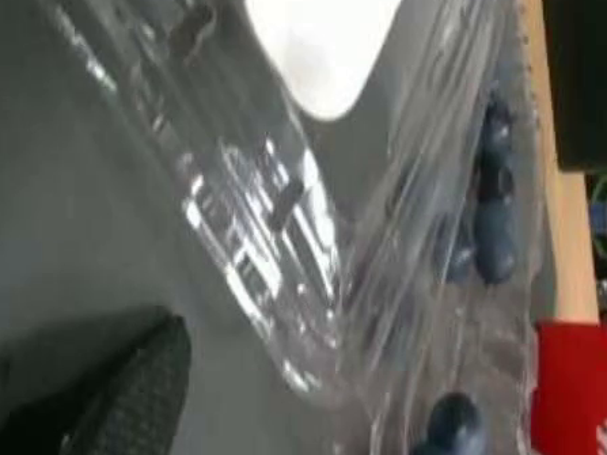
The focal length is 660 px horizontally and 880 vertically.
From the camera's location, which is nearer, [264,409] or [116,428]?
[116,428]

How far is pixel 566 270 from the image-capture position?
57.7cm

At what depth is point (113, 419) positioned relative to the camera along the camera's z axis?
96 millimetres

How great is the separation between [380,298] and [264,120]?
0.067 metres

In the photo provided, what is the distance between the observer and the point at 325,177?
17.4 centimetres

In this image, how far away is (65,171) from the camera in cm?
10.7

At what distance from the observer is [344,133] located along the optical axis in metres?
0.184

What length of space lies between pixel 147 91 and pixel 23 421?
0.048m

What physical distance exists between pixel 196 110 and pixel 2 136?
0.136 feet

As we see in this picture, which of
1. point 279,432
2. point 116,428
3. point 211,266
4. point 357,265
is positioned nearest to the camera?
point 116,428

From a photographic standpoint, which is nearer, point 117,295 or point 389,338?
point 117,295

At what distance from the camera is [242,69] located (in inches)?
5.74

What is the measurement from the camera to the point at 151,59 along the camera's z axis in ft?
0.406

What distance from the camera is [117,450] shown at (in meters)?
0.096

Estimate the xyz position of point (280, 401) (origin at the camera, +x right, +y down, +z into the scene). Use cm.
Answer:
(-0.5, 3.1, 15.8)

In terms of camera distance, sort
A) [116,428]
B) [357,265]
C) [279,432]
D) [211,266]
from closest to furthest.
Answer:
[116,428]
[211,266]
[279,432]
[357,265]

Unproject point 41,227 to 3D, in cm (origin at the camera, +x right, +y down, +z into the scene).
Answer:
(-3.8, 0.0, 10.3)

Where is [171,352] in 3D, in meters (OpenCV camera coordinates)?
(-0.021, 0.016, 0.114)

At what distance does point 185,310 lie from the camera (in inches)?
5.08

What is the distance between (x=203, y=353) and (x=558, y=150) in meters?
0.481

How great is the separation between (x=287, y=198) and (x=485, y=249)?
0.125 metres

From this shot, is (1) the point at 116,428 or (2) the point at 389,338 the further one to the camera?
(2) the point at 389,338
